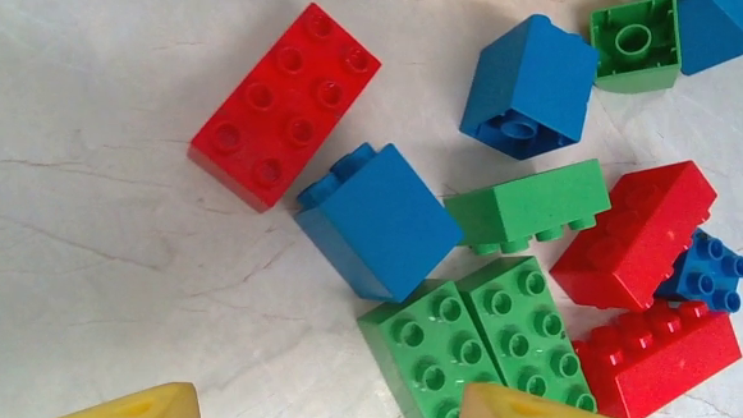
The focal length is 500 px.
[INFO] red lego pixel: [285, 105]
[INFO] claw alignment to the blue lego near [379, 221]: 1.5 centimetres right; 0.6 centimetres up
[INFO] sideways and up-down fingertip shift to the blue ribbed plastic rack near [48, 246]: blue ribbed plastic rack not visible
